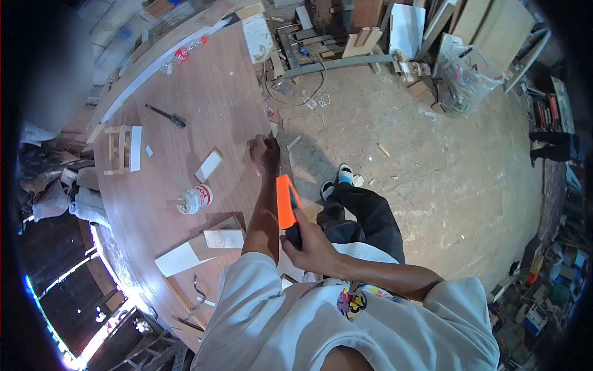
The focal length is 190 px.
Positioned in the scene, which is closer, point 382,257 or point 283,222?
point 283,222

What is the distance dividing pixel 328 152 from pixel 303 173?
0.751 ft

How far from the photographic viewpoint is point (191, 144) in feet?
1.925

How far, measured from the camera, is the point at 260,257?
0.314 meters

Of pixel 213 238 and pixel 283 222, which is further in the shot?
pixel 213 238

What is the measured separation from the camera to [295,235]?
31.8 centimetres

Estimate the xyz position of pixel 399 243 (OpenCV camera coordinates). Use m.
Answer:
(0.320, 0.181, 0.590)

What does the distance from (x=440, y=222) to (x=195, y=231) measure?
1.824m

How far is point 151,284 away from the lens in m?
0.749

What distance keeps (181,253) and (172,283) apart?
0.283 metres

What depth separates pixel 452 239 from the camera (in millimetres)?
1447

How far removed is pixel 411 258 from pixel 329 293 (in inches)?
62.91

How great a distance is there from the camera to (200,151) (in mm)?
590

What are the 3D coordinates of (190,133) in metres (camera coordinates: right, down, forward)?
(-0.426, -0.214, 0.579)

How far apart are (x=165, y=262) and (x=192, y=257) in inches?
9.45

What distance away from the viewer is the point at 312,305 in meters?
0.251

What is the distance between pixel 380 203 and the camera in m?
0.787

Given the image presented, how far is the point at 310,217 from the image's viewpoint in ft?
4.567

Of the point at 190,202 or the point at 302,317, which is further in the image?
the point at 190,202

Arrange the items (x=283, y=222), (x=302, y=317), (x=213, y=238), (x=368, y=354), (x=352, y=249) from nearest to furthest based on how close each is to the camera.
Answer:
(x=368, y=354) < (x=302, y=317) < (x=283, y=222) < (x=352, y=249) < (x=213, y=238)

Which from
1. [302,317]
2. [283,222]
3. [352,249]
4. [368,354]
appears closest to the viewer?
[368,354]

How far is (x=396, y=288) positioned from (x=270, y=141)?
509 millimetres

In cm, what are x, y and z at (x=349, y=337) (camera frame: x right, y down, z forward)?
(5.2, 17.7, 17.7)
